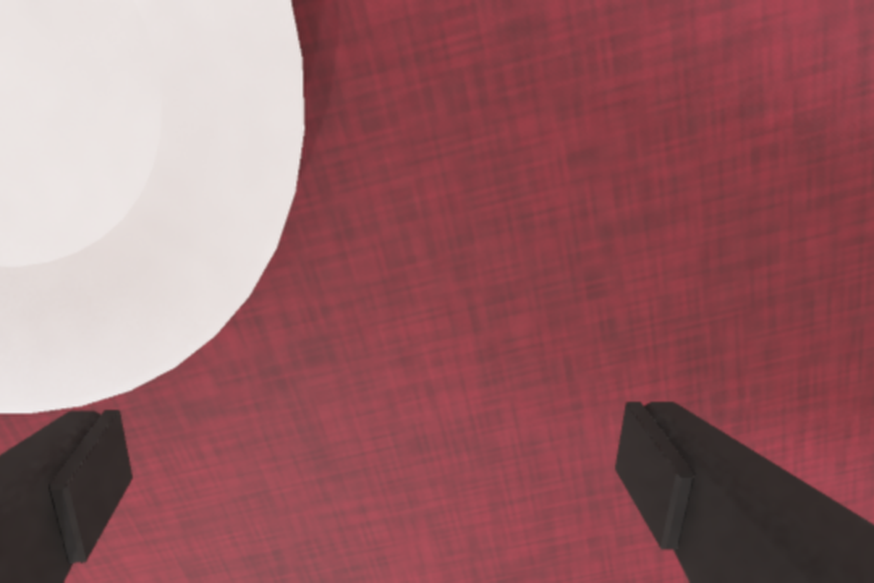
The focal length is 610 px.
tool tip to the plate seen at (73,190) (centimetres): 13
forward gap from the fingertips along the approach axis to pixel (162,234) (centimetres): 9
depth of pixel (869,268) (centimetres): 19
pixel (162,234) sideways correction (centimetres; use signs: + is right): -6
